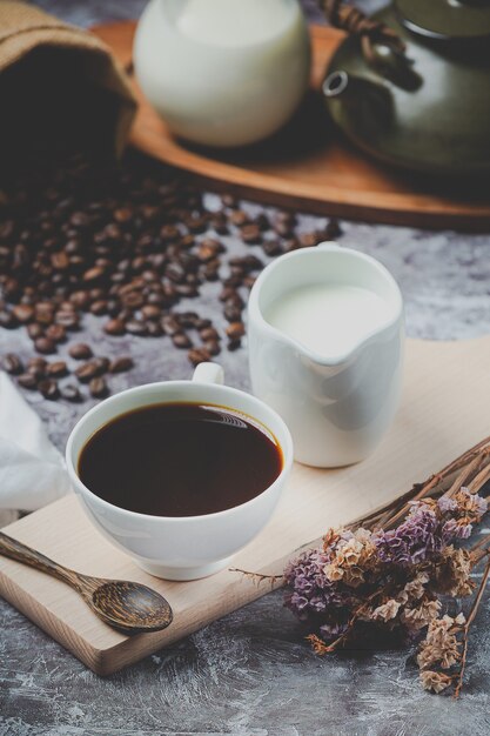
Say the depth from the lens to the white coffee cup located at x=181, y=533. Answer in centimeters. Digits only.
68
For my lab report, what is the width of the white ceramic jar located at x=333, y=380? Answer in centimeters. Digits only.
7
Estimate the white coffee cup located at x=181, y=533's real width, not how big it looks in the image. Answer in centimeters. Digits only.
9
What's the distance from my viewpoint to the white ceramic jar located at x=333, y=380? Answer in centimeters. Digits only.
74
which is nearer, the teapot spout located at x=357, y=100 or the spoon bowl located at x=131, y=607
spoon bowl
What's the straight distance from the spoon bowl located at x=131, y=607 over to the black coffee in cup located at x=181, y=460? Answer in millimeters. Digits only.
64
